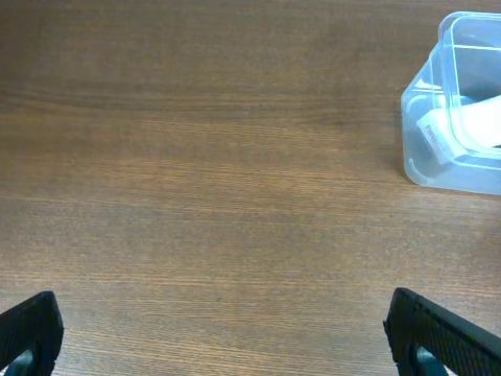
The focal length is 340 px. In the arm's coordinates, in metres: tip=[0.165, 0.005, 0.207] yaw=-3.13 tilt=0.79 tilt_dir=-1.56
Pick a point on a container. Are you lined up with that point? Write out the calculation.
Container: pixel (425, 125)
Going straight down, the gripper lands at: (227, 306)
Offset right in the image ≈ 0.184 m
Offset up in the image ≈ 0.159 m
Image right, in the arm's axes = (cos(yaw), sin(yaw)) = (cos(-3.13), sin(-3.13)) = (-1.000, -0.012)
Image up, in the arm's axes = (-sin(yaw), cos(yaw)) = (0.012, -1.000)
Move = offset right · image right + offset up · image up = 0.184 · (-1.000, -0.012) + 0.159 · (0.012, -1.000) = (-0.182, -0.161) m
New position = tip + move = (0.165, 0.005) + (-0.182, -0.161) = (-0.017, -0.156) m
Length of the move = √((-0.182)² + (-0.161)²) = 0.243 m
Lined up (within 0.02 m)? 0.243 ≥ 0.02, so no
